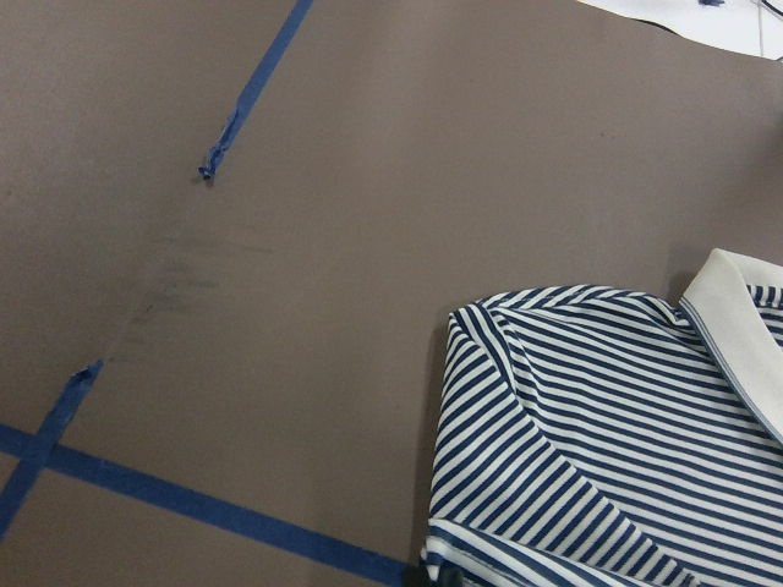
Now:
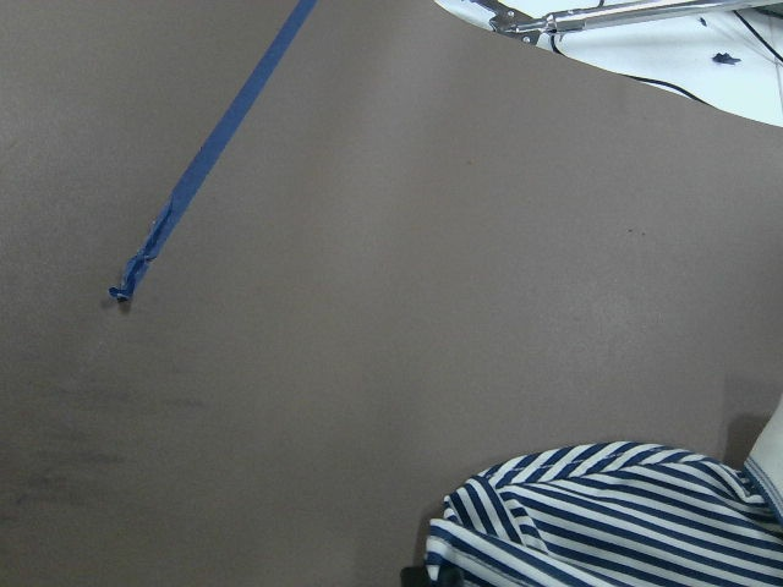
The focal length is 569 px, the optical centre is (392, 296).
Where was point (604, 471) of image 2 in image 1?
[570, 303]
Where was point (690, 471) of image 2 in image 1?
[634, 302]
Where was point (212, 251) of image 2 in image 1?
[270, 144]
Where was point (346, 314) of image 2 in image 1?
[375, 192]
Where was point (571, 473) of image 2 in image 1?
[544, 305]
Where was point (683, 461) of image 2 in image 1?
[629, 296]
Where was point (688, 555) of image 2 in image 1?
[629, 362]
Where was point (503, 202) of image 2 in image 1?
[498, 111]
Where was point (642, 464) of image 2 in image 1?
[598, 297]
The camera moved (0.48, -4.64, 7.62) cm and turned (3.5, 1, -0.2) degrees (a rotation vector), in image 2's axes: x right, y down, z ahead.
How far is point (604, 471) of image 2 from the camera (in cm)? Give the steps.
In image 1: (570, 303)
Lens distortion: small
With the camera's turn undone = (570, 303) rotated by (-3.5, -1, 0.2) degrees = (560, 338)
Shift in y = 338 − 471 = -133 px
Pixels from centre = 338 − 296 = 42 px
Depth = (focal length × move down − pixels from centre × move ahead) / shift = (569 × (-4.64) − 42 × 7.62) / (-133) = (-2640.16 − 320.04) / (-133) = -2960.2 / (-133) = 22.3 cm
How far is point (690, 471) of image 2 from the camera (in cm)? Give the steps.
In image 1: (634, 302)
Lens distortion: small
With the camera's turn undone = (634, 302) rotated by (-3.5, -1, 0.2) degrees = (623, 337)
Shift in y = 337 − 471 = -134 px
Pixels from centre = 337 − 296 = 41 px
Depth = (focal length × move down − pixels from centre × move ahead) / shift = (569 × (-4.64) − 41 × 7.62) / (-134) = (-2640.16 − 312.42) / (-134) = -2952.58 / (-134) = 22.0 cm
